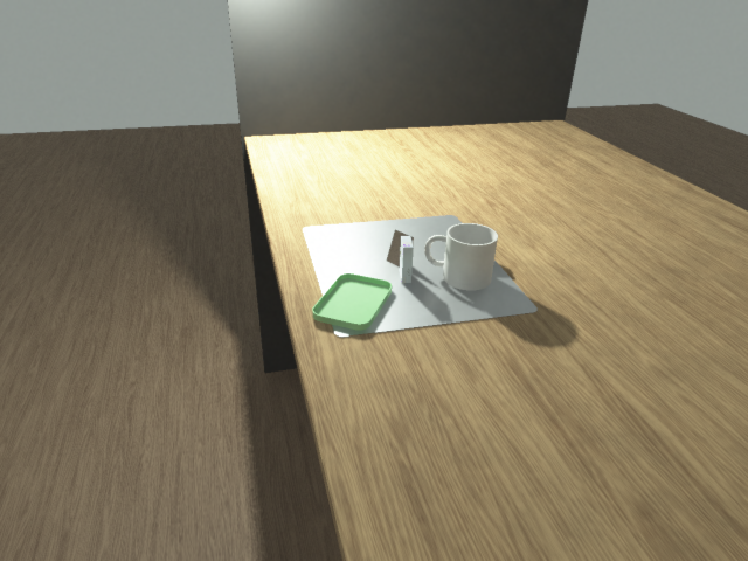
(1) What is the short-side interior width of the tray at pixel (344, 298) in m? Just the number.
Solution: 0.09
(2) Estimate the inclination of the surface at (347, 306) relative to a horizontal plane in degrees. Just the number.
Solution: 0
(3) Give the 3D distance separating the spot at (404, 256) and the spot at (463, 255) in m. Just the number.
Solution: 0.10
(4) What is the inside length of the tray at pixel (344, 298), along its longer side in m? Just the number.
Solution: 0.14
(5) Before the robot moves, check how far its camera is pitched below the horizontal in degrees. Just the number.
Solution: 31
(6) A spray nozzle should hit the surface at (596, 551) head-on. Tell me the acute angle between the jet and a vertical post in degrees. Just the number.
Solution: 0
